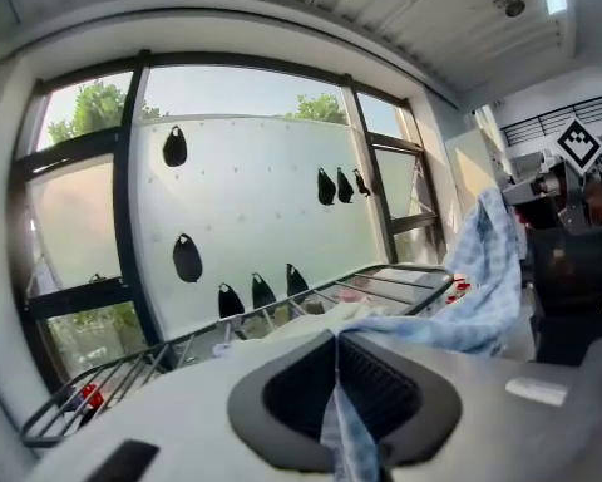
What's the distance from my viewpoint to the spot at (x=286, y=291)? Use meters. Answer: 1.17 m
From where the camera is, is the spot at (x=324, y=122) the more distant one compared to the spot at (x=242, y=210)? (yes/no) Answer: yes
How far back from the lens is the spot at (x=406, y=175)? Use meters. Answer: 1.74 m
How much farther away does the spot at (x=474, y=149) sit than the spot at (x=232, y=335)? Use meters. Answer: 0.67 m
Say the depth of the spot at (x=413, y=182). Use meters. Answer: 1.77 m
